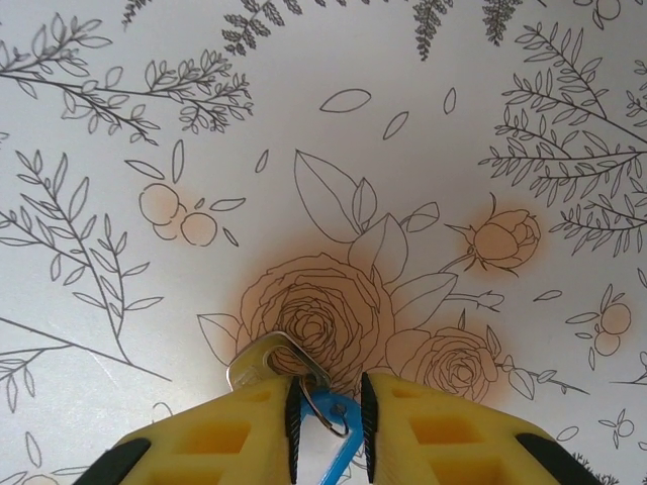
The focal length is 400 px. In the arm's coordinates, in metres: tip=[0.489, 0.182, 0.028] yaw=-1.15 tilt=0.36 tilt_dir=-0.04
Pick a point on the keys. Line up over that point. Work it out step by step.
Keys: at (344, 433)
Where the gripper would land: (324, 373)
Offset right in the image ≈ 0.005 m
Offset up in the image ≈ -0.018 m
Image right, in the arm's axes = (cos(yaw), sin(yaw)) = (cos(-1.15), sin(-1.15)) = (0.408, -0.913)
Image up, in the arm's axes = (-sin(yaw), cos(yaw)) = (0.913, 0.408)
Move = offset right × image right + offset up × image up = 0.005 × (0.408, -0.913) + (-0.018) × (0.913, 0.408) = (-0.014, -0.012) m
Goal = tip + move = (0.489, 0.182) + (-0.014, -0.012) = (0.475, 0.170) m
Distance to move = √((-0.014)² + (-0.012)²) = 0.018 m
Lined up to begin with (within 0.02 m)? 0.018 < 0.02, so yes
